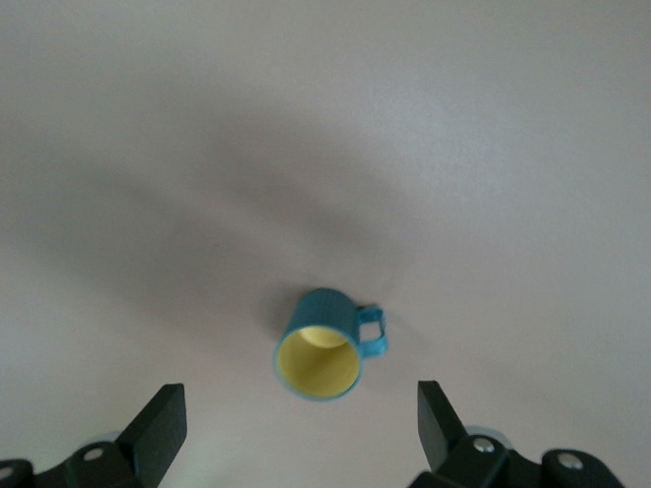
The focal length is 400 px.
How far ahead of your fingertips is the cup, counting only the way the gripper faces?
272 millimetres.
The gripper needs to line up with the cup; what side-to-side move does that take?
Roughly 4 millimetres to the right.
